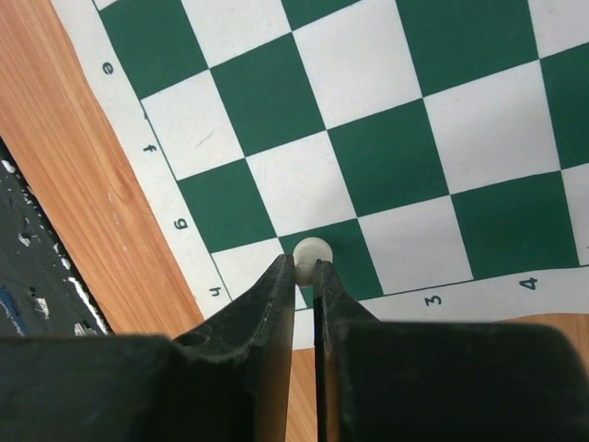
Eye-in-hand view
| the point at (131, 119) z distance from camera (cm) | 17.7 |
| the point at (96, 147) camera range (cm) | 19.1 |
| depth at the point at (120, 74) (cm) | 17.0 |
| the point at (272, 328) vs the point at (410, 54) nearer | point at (272, 328) |
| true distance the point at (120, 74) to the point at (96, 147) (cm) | 4.0 |
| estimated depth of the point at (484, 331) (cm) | 3.3 |
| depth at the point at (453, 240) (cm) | 15.0 |
